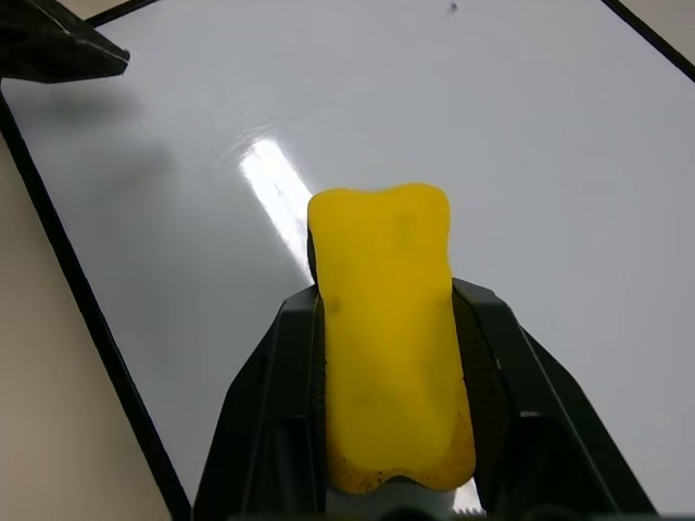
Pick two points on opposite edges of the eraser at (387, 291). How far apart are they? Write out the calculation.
Physical span ≈ 6.1 cm
Opposite edges: (380, 190), (402, 476)
Span in the image = √((402 − 380)² + (476 − 190)²) = 287 px
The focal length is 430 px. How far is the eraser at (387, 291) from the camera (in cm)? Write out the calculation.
Distance from the camera = focal length × physical span ÷ span in the image = 430 × 6.1 ÷ 287 = 9.1 cm
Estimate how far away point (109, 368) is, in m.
0.117
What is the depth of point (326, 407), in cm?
7.9
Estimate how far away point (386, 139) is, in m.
0.152
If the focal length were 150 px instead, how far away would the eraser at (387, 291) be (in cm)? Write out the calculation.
Distance from the camera = focal length × physical span ÷ span in the image = 150 × 6.1 ÷ 287 = 3.2 cm
